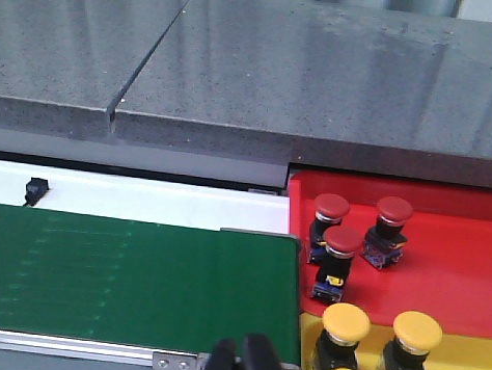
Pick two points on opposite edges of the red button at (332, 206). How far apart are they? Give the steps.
True size: about 3.6 cm
Opposite edges: (315, 206), (349, 206)
Size in the image = 349 - 315 = 34 px
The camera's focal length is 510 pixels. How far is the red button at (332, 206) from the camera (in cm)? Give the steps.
Distance from the camera = focal length * true size / size in the image = 510 * 3.6 / 34 = 54.0 cm
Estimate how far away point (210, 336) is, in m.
0.395
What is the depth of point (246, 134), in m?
0.614
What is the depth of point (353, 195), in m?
0.658
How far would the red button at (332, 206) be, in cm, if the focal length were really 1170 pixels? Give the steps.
Distance from the camera = focal length * true size / size in the image = 1170 * 3.6 / 34 = 123.9 cm
